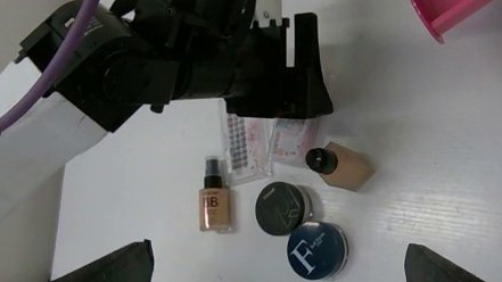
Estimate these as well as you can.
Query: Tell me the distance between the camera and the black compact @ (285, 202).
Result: Approximately 50.0 cm.
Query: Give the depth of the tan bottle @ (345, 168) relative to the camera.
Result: Approximately 43.0 cm.
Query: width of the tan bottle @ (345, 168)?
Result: Approximately 3.9 cm.
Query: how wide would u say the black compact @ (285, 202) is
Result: Approximately 6.7 cm.
